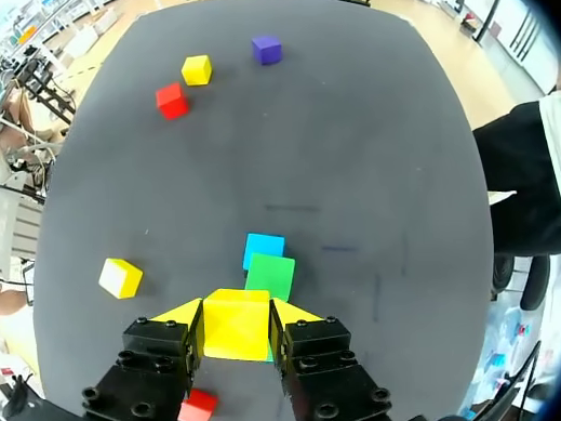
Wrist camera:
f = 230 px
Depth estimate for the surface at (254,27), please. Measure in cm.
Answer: 29.9 cm
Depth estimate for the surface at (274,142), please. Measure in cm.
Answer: 23.9 cm
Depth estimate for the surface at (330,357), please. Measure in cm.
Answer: 6.2 cm
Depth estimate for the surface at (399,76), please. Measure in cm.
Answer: 28.0 cm
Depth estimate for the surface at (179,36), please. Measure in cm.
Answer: 29.5 cm
